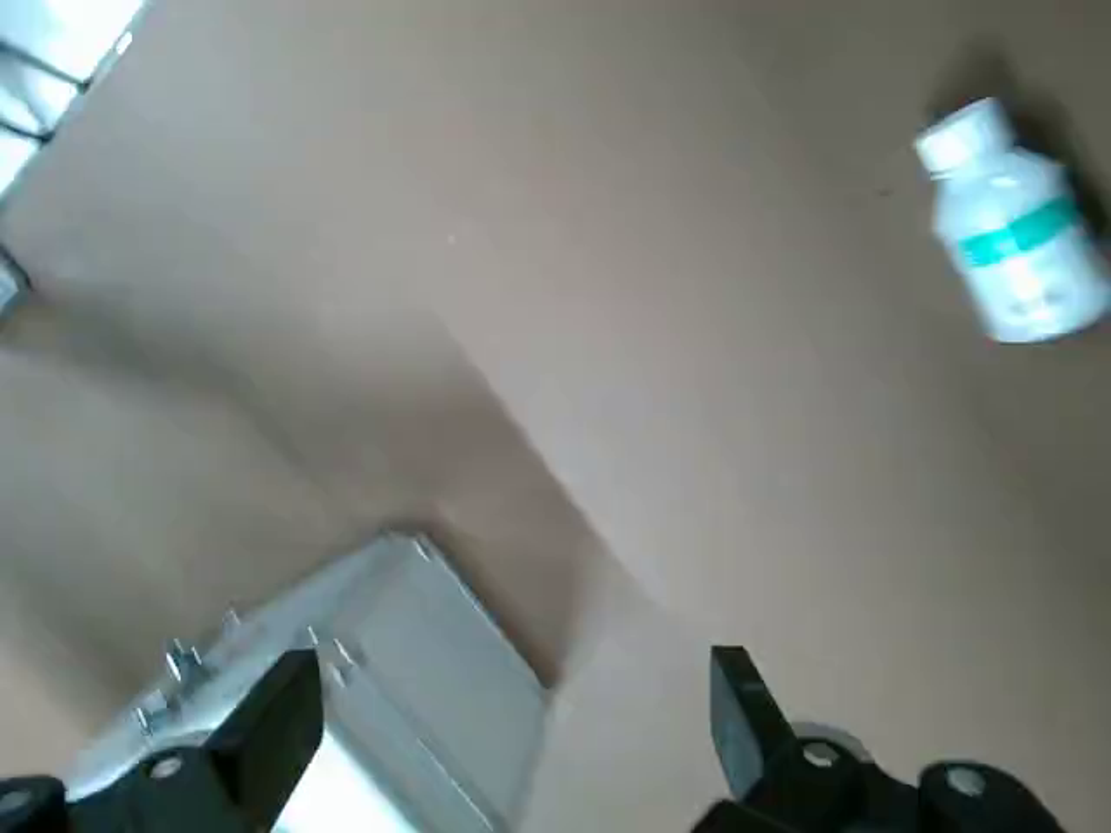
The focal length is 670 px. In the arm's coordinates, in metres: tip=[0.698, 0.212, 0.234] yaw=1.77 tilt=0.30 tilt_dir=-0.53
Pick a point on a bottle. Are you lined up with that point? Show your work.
Bottle: pixel (1016, 245)
Spot straight below the gripper: (628, 380)
Error right in the image: about 0.164 m
Error up in the image: about 0.077 m
Image right, in the arm's axes = (cos(yaw), sin(yaw)) = (cos(1.77), sin(1.77)) = (-0.198, 0.980)
Image up, in the arm's axes = (-sin(yaw), cos(yaw)) = (-0.980, -0.198)
Move = error right * image right + error up * image up = 0.164 * (-0.198, 0.980) + 0.077 * (-0.980, -0.198) = (-0.108, 0.145) m
Target = tip + move = (0.698, 0.212) + (-0.108, 0.145) = (0.590, 0.357) m
Length of the move = sqrt((-0.108)^2 + 0.145^2) = 0.181 m
Lined up (within 0.02 m)? 0.181 >= 0.02, so no
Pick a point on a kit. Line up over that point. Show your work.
Kit: pixel (348, 695)
Spot straight below the gripper: (628, 380)
Error right in the image: about -0.111 m
Error up in the image: about -0.117 m
Image right, in the arm's axes = (cos(yaw), sin(yaw)) = (cos(1.77), sin(1.77)) = (-0.198, 0.980)
Image up, in the arm's axes = (-sin(yaw), cos(yaw)) = (-0.980, -0.198)
Move = error right * image right + error up * image up = -0.111 * (-0.198, 0.980) + (-0.117) * (-0.980, -0.198) = (0.137, -0.086) m
Target = tip + move = (0.698, 0.212) + (0.137, -0.086) = (0.835, 0.126) m
Length of the move = sqrt(0.137^2 + (-0.086)^2) = 0.162 m
Lined up before moving (within 0.02 m)? 0.162 >= 0.02, so no
